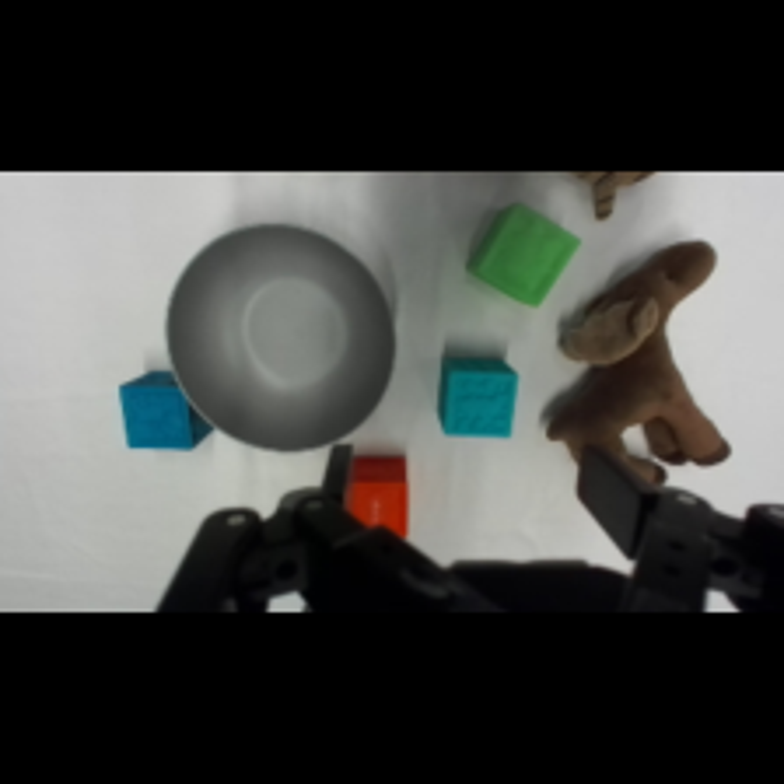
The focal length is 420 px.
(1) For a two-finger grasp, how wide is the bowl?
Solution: 17.4 cm
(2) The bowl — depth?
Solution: 38.3 cm
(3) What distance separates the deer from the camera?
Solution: 33.8 cm
